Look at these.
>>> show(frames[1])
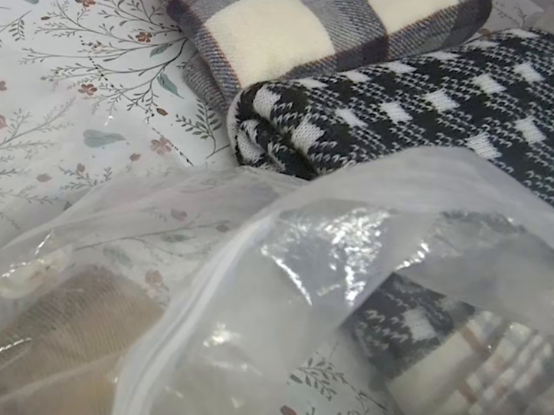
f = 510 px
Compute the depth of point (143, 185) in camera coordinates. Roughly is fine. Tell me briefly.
It's about 0.35 metres away.
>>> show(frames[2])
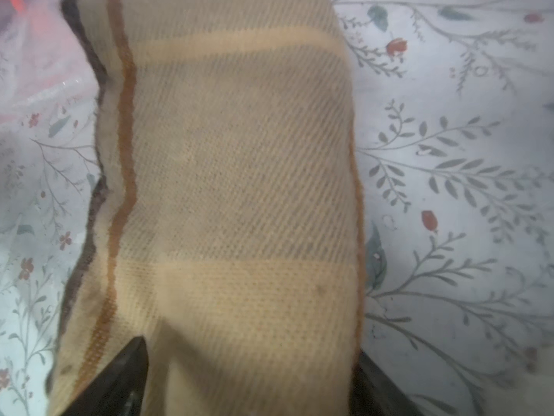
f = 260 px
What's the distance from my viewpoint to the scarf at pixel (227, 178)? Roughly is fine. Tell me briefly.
The scarf at pixel (227, 178) sits about 0.10 metres away.
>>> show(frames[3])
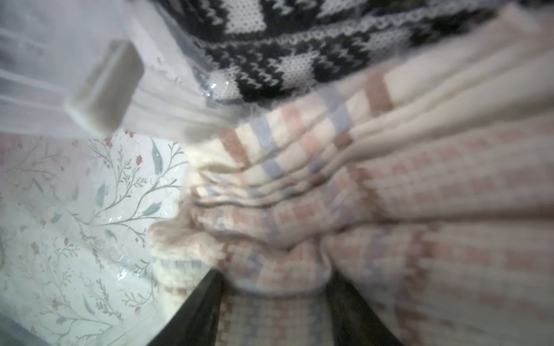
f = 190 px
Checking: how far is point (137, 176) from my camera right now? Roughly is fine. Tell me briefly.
0.19 metres, roughly.
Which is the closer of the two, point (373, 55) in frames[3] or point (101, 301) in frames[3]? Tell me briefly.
That would be point (373, 55) in frames[3].
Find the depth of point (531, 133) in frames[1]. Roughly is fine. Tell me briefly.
0.39 metres.
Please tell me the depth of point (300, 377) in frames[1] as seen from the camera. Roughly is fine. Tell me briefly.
Maybe 0.30 metres.
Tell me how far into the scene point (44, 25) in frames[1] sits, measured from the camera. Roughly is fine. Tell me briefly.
That's 0.43 metres.
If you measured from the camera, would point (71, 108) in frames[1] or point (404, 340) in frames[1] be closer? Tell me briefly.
Point (404, 340) in frames[1] is closest.
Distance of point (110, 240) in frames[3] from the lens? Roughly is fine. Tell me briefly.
Estimated at 0.21 metres.
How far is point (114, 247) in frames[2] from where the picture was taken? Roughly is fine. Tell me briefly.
0.10 metres or so.
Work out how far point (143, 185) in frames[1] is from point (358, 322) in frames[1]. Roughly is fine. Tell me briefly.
Looks like 0.16 metres.
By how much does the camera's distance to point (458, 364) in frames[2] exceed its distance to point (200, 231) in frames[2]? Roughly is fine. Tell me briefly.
Approximately 0.03 metres.
